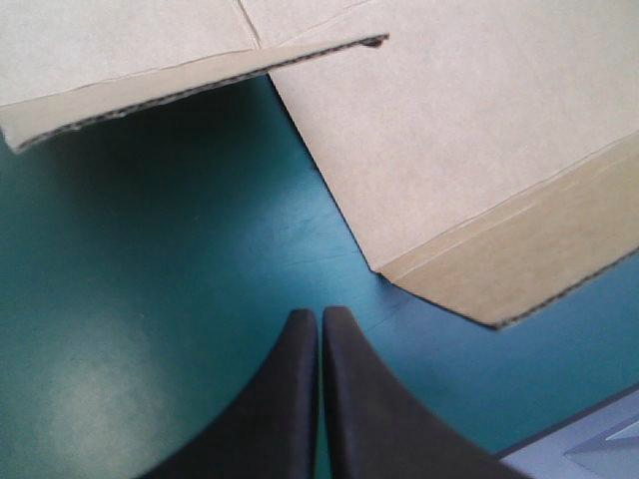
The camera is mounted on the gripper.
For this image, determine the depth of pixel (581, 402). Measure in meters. 0.190
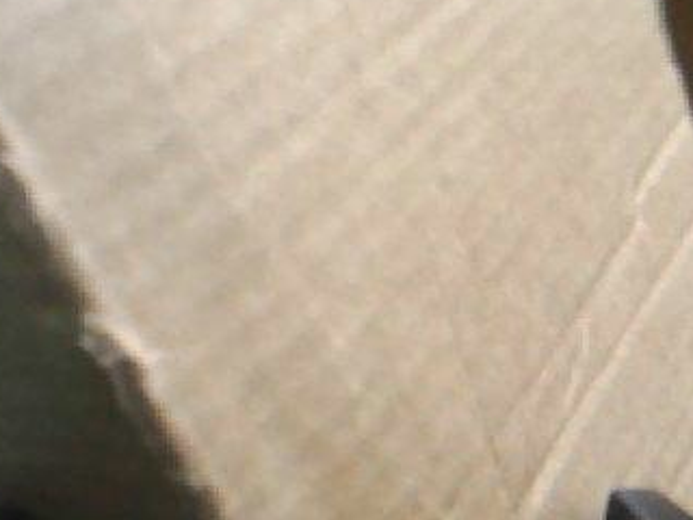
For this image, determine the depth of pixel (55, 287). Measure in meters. 0.089
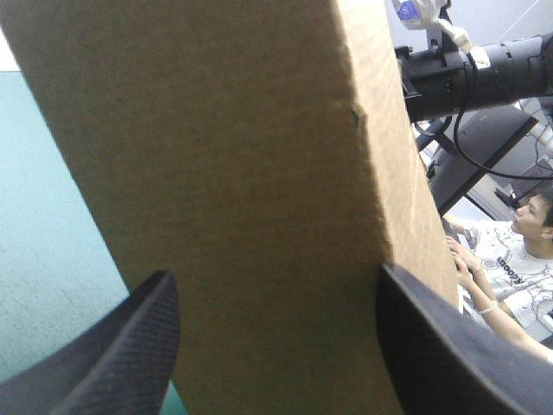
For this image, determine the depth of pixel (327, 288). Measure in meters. 0.124
